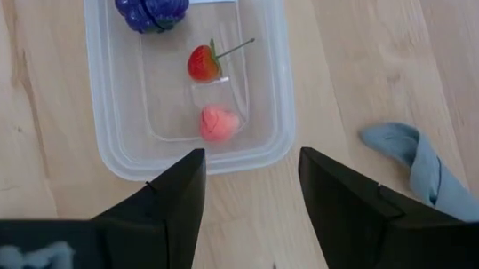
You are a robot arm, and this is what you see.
Camera-to-tupperware range? No need to be exact. Answer: 22 cm
Checking: how far is the pink fruit near <219, 119> from my camera right now? No need to be exact. Answer: 21 cm
Distance of the small strawberry near <203, 66> from the lens? No need to be exact. Answer: 21 cm
Find the true width of the pink fruit near <219, 119>. No need to be exact. Answer: 3 cm
